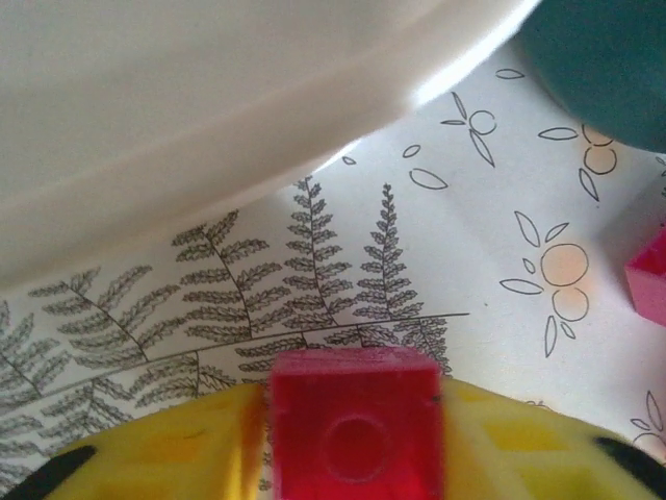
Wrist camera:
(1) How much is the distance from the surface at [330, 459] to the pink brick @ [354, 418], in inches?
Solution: around 0.3 in
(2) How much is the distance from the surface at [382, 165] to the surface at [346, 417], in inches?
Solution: around 2.3 in
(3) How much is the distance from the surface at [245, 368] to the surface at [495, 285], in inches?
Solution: around 2.5 in
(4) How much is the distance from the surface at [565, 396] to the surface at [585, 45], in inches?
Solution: around 3.2 in
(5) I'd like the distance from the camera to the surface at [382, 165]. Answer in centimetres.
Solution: around 10.1 cm
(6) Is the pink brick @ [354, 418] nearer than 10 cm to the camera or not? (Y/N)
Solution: Y
